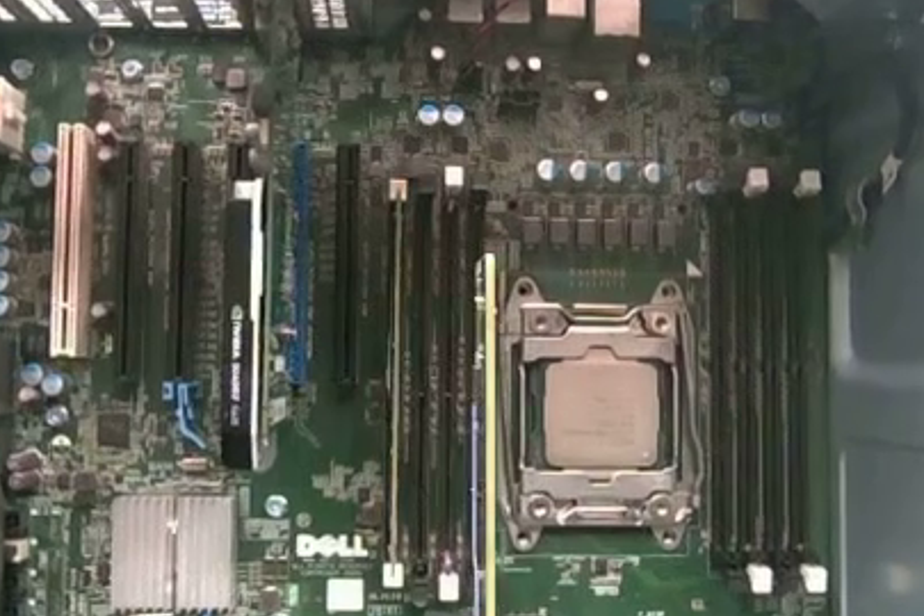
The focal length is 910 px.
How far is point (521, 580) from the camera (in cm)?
34.0
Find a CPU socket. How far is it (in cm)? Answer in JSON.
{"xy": [596, 416], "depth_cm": 33.8}
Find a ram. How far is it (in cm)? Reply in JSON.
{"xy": [455, 400], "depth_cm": 34.1}
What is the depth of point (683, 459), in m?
0.344
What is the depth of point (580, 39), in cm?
34.2
